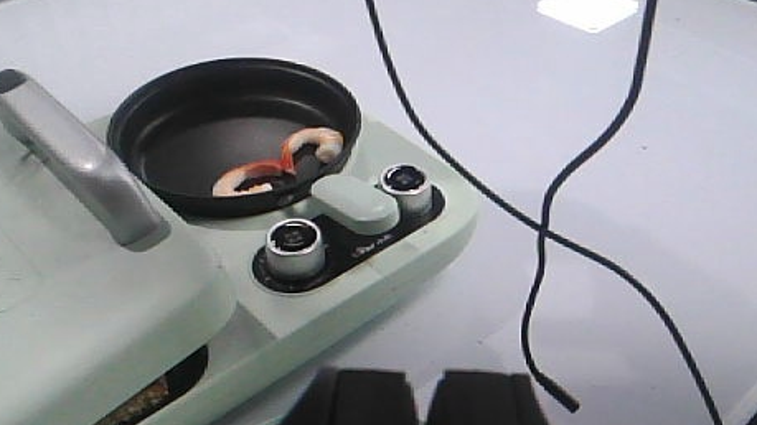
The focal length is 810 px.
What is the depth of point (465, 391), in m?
0.108
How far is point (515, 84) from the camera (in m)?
0.737
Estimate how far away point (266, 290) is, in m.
0.456
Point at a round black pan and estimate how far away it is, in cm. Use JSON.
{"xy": [216, 116], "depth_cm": 59.7}
